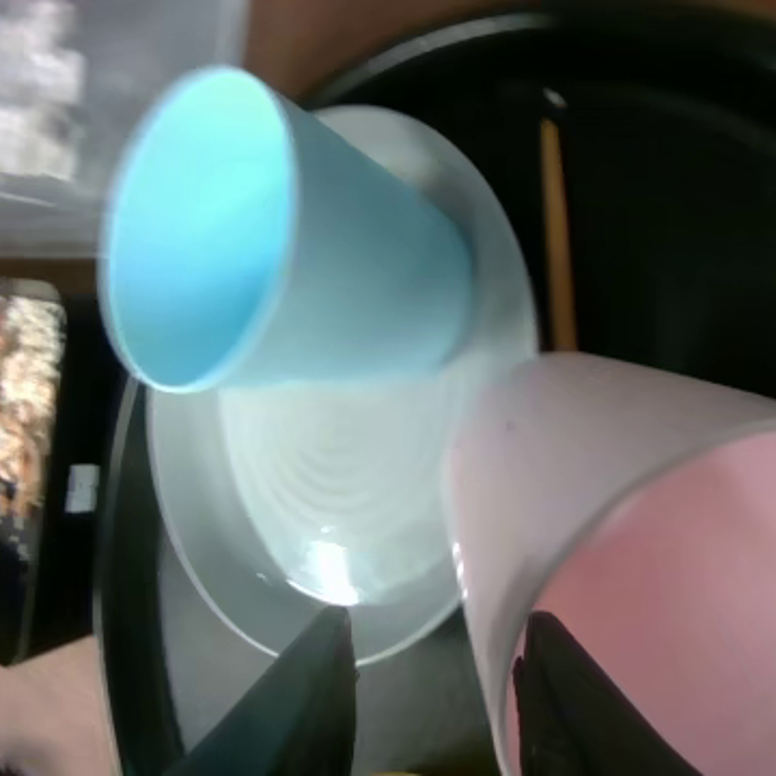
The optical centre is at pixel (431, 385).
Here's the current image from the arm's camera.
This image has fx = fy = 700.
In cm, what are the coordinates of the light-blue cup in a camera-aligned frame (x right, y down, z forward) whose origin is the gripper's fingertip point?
[-3.0, -6.0, 5.0]
